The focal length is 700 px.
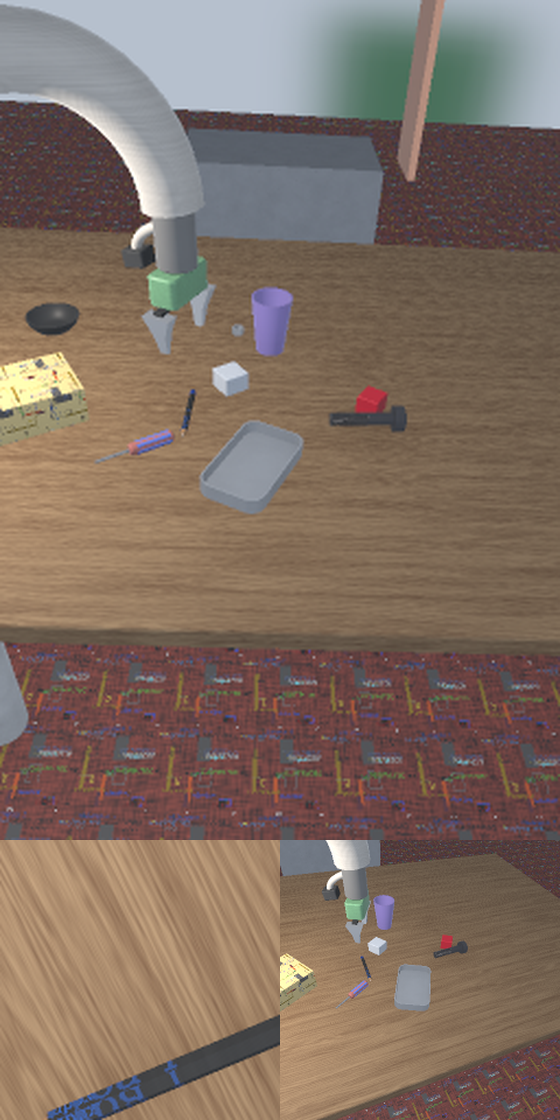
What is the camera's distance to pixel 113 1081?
0.733 ft

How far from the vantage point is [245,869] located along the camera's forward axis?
0.21 meters

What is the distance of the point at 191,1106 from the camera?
0.22 meters

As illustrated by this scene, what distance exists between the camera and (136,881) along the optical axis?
212 millimetres

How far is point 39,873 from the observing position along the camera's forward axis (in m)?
0.21
